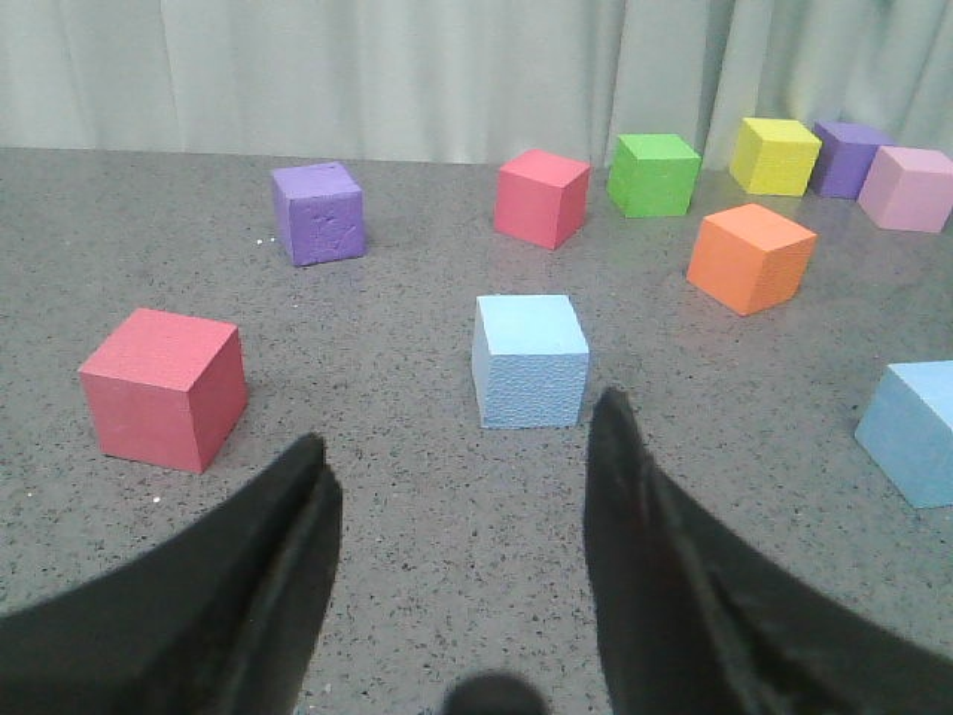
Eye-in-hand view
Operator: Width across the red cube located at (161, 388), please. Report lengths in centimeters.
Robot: 9.1 centimeters
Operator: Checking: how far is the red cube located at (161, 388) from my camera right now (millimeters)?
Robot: 367 millimeters
